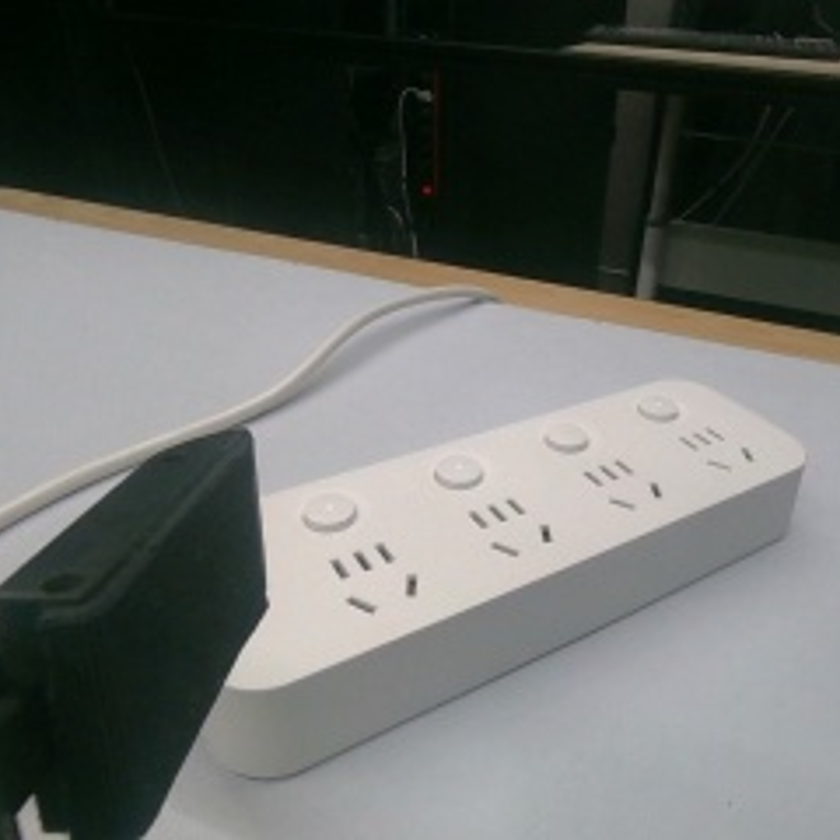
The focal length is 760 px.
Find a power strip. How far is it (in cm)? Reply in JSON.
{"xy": [509, 540], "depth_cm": 21.0}
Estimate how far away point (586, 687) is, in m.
0.204
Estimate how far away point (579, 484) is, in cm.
23.4
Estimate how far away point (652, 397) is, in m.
0.283
